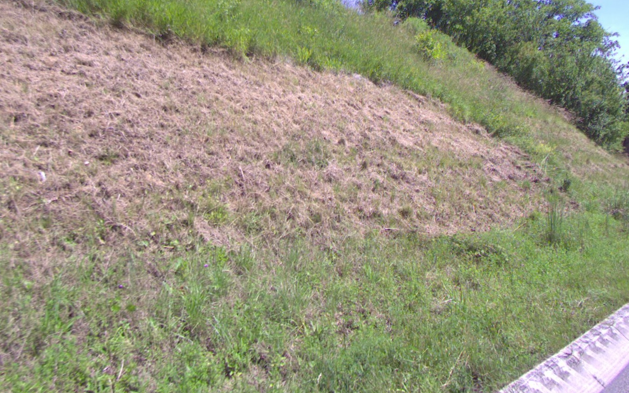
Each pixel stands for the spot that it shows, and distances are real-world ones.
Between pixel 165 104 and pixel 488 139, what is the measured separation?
8014 mm

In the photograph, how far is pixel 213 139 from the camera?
5166 millimetres

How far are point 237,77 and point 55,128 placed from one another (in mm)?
3166

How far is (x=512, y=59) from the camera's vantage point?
27.7 m

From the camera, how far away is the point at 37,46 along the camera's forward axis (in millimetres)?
4924

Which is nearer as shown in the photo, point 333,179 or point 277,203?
point 277,203

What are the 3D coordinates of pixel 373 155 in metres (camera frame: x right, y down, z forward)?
(0.86, -0.58, 6.88)

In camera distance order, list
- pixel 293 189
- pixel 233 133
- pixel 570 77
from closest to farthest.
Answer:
1. pixel 293 189
2. pixel 233 133
3. pixel 570 77

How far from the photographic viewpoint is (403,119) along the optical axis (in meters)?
9.01

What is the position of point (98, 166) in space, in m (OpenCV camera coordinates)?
(-1.88, -0.25, 3.92)

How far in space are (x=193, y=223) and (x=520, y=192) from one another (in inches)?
264

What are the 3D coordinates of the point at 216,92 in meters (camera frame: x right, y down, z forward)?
(-1.32, -1.34, 6.09)

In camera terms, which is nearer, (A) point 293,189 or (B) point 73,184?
(B) point 73,184

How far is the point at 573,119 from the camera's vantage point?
2243cm

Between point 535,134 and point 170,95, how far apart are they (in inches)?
456

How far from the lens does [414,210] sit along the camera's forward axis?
617 cm

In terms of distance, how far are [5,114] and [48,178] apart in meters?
0.84

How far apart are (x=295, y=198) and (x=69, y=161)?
2.24 m

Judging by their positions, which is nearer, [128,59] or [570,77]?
[128,59]

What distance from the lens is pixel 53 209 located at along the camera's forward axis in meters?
3.31

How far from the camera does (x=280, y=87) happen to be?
735 centimetres

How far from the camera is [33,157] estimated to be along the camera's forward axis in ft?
12.0

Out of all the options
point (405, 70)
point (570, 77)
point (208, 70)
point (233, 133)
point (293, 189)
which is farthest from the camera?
point (570, 77)
